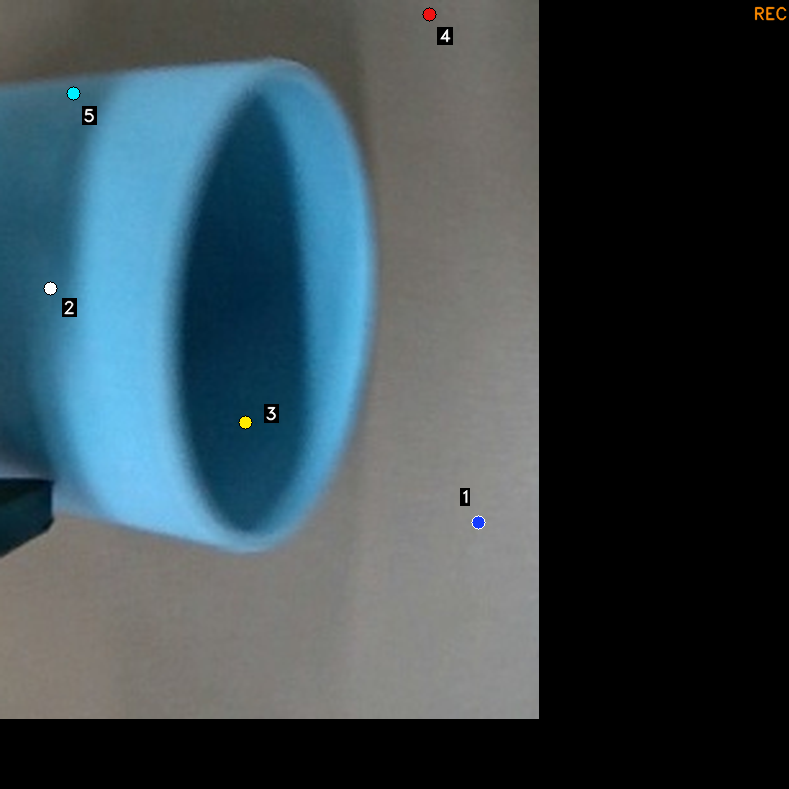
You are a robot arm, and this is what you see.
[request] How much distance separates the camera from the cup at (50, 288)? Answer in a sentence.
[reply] The cup at (50, 288) sits 146 millimetres from the camera.
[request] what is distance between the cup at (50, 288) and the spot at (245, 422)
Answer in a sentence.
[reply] distance from the cup at (50, 288) to the spot at (245, 422) is roughly 59 millimetres
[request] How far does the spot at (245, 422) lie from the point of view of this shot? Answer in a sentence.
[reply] The spot at (245, 422) sits 194 millimetres from the camera.
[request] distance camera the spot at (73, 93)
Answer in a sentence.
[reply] The camera's distance to the spot at (73, 93) comes out to 159 millimetres.
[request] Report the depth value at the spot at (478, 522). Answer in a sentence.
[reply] From the viewpoint of this photo, the spot at (478, 522) is 187 millimetres away.
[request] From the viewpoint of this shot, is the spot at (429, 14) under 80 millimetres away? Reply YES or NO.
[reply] NO
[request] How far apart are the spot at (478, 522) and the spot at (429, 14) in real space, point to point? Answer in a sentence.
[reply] Between the spot at (478, 522) and the spot at (429, 14), the distance is 96 millimetres.
